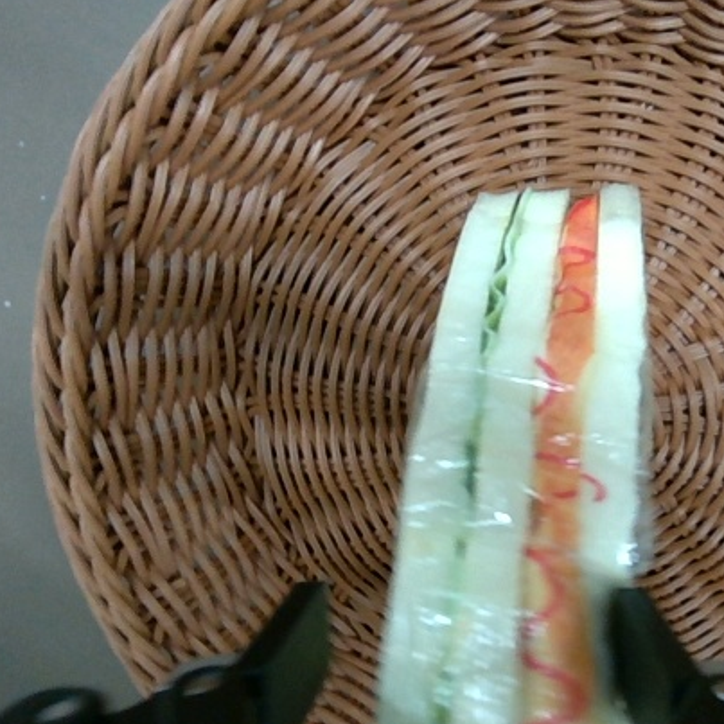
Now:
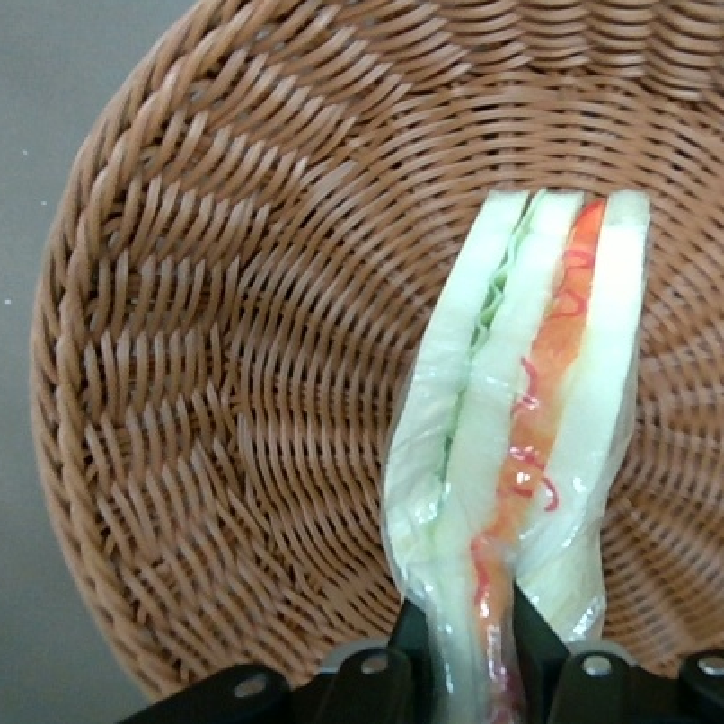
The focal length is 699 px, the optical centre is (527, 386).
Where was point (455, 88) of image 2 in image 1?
[480, 61]
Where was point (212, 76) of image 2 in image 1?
[222, 49]
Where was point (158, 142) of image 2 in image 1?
[165, 123]
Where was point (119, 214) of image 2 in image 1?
[124, 203]
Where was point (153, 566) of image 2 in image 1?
[169, 582]
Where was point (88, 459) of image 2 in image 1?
[97, 468]
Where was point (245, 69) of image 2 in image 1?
[256, 41]
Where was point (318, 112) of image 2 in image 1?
[335, 89]
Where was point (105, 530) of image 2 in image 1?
[117, 544]
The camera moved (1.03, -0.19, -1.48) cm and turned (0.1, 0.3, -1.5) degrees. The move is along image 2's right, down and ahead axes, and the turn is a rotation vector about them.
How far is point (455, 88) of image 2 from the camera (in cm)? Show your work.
Match in image 1: (480, 61)
Lens distortion: small
Without the rotation = (480, 61) rotated by (-0.1, -0.3, 1.5) degrees = (485, 61)
Parallax in x = 485 - 455 = 30 px
Pixels from centre = 485 - 527 = -42 px
Depth = (focal length * move right - pixels from centre * move ahead) / parallax = (699 * 1.03 - (-42) * (-1.48)) / 30 = (719.97 - 62.16) / 30 = 657.81 / 30 = 21.9 cm
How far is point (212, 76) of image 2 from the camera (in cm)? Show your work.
Match in image 1: (222, 49)
Lens distortion: small
Without the rotation = (222, 49) rotated by (-0.1, -0.3, 1.5) degrees = (227, 42)
Parallax in y = 42 - 76 = -34 px
Pixels from centre = 42 - 386 = -344 px
Depth = (focal length * move down - pixels from centre * move ahead) / parallax = (699 * (-0.19) - (-344) * (-1.48)) / (-34) = (-132.81 - 509.12) / (-34) = -641.93 / (-34) = 18.9 cm
